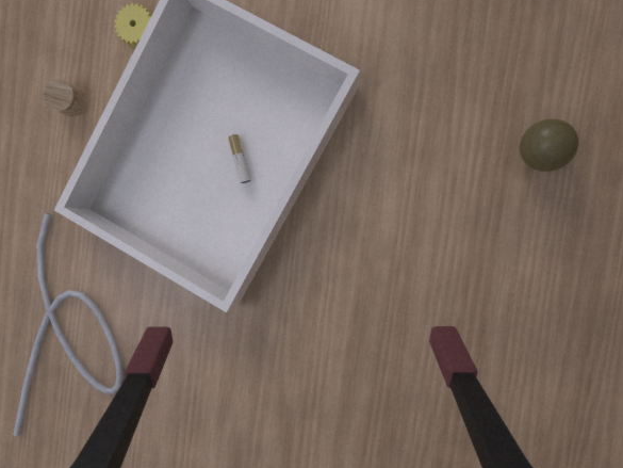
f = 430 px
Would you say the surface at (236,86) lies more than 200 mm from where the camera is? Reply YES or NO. YES
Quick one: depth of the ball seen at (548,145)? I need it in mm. 339
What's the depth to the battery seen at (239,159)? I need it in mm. 390
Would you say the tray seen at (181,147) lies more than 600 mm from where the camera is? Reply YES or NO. NO
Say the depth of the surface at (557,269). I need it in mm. 379
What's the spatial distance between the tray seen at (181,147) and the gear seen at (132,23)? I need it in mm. 120
